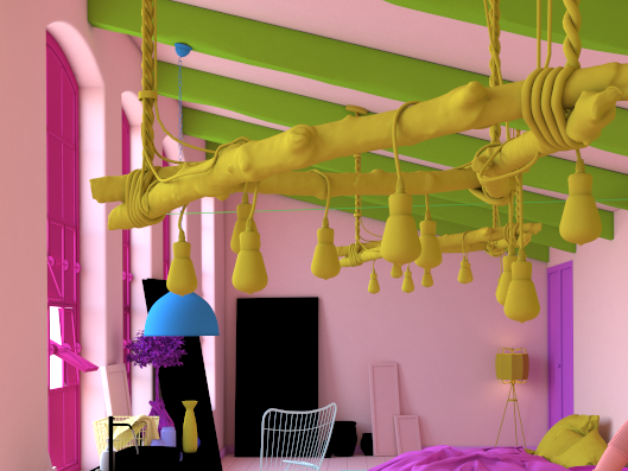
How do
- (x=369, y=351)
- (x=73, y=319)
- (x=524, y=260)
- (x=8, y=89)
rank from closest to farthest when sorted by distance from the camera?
(x=524, y=260) < (x=8, y=89) < (x=73, y=319) < (x=369, y=351)

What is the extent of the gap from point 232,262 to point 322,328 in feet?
5.16

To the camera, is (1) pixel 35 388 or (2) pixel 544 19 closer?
(2) pixel 544 19

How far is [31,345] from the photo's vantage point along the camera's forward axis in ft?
19.0

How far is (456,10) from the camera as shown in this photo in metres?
5.16

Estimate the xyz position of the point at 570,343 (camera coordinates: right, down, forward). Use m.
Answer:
(3.19, 1.35, 13.19)

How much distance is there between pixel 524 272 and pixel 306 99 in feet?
20.9

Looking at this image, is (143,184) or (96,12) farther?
(96,12)

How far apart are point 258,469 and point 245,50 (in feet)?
23.2

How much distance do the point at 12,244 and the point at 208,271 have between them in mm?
8305

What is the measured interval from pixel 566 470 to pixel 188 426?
428 centimetres

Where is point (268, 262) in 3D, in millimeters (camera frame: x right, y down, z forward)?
(-638, 389, 14848)

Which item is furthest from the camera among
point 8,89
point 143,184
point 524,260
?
point 8,89

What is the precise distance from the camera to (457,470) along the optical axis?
33.1 ft

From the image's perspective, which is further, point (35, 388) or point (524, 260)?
point (35, 388)

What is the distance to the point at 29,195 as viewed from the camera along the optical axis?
5846 millimetres

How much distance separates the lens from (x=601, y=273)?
11559mm

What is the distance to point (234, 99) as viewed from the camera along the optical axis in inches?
365

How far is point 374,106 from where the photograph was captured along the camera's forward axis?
29.4ft

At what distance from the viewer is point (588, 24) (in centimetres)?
511

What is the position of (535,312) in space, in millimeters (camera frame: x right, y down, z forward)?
(631, 221, 3017)

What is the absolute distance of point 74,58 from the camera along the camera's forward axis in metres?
7.49

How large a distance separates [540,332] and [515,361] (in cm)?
77
